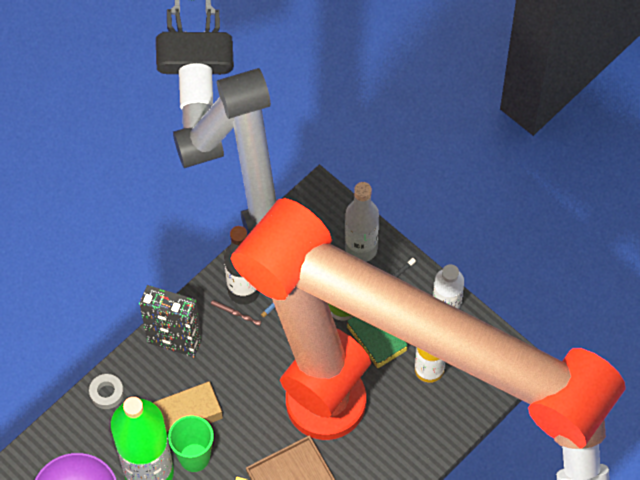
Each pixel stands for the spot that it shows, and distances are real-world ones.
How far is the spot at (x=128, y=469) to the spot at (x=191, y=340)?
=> That's roughly 0.28 metres.
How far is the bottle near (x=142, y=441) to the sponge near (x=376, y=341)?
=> That's roughly 0.53 metres.
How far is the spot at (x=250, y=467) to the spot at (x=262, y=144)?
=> That's roughly 0.57 metres.
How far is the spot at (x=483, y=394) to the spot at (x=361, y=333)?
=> That's roughly 0.25 metres.
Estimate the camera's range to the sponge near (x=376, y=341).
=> Roughly 3.54 metres.
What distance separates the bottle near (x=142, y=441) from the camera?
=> Looks like 3.22 metres.
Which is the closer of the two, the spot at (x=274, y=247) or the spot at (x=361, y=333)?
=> The spot at (x=274, y=247) is the nearer one.
